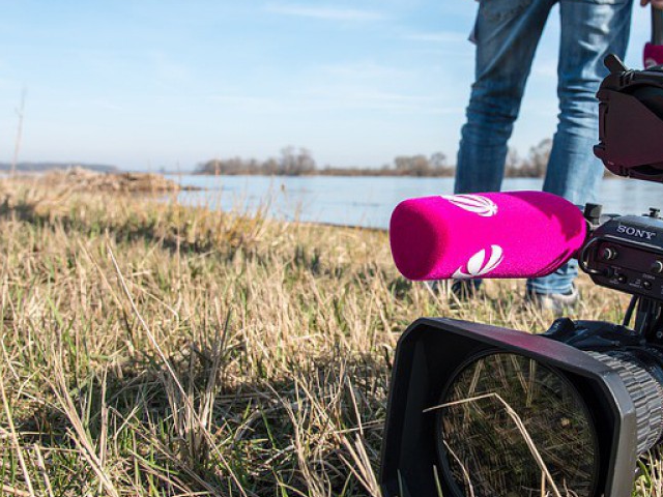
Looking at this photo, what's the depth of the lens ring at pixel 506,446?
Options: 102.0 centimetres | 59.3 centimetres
59.3 centimetres
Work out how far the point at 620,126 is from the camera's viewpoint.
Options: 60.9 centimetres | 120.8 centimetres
60.9 centimetres
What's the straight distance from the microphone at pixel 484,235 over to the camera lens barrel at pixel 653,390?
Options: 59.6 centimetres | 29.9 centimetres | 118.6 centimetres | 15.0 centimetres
15.0 centimetres
